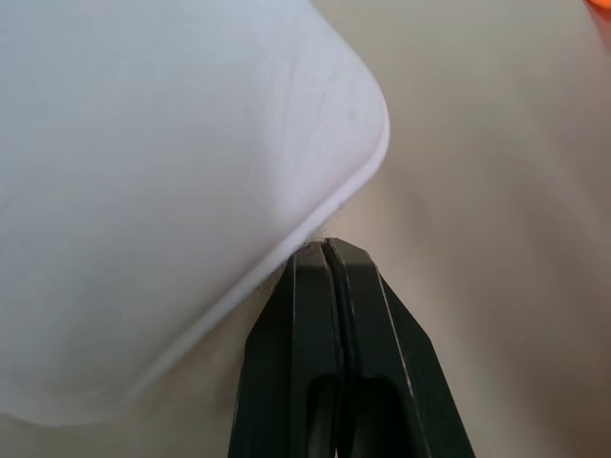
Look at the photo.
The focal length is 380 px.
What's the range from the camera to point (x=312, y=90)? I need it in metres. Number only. 0.08
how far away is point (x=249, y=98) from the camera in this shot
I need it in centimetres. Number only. 7
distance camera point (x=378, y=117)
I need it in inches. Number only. 3
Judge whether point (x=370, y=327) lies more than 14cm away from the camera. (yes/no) no
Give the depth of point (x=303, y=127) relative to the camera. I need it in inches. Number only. 3
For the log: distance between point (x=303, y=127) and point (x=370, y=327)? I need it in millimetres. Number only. 40
